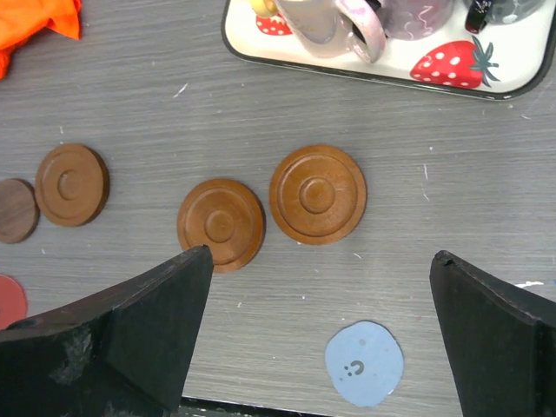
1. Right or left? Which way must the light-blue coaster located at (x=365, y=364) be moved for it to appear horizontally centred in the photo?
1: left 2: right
1
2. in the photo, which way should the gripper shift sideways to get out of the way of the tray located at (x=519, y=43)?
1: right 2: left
2
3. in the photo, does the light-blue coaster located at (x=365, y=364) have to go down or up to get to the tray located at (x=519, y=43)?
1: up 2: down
1
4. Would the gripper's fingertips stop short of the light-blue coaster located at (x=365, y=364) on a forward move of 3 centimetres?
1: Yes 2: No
1
